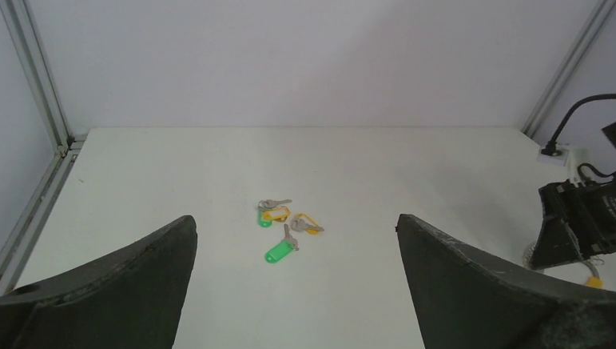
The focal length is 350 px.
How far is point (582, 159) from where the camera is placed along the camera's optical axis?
465mm

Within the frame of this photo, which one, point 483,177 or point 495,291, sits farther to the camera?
point 483,177

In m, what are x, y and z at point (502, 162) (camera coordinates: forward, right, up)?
(0.823, 0.461, 0.027)

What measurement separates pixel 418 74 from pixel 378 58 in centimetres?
11.7

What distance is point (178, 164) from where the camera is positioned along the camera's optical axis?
650mm

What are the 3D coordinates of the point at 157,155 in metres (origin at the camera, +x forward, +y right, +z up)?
(0.662, -0.291, 0.036)

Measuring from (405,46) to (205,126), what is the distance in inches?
18.72

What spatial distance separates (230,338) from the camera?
0.402 m

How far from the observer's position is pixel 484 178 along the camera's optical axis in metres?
0.757

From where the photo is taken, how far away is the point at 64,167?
629mm

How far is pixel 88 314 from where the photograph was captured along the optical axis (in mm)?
72

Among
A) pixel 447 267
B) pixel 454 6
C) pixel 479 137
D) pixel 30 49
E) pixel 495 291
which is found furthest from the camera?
pixel 479 137

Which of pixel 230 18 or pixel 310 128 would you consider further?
pixel 310 128

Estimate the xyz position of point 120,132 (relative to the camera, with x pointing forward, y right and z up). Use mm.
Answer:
(706, -389, 87)

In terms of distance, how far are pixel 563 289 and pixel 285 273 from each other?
0.442 meters

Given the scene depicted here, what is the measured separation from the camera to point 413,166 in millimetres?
761

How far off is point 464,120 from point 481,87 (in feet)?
0.310

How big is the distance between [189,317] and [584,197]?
517 mm

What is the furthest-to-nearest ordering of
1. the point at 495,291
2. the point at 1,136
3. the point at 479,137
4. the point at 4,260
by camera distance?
1. the point at 479,137
2. the point at 1,136
3. the point at 4,260
4. the point at 495,291

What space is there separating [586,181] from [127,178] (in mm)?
697

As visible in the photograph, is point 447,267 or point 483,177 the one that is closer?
point 447,267

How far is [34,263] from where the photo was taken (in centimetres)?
44.2

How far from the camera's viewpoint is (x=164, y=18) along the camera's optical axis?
2.026 feet
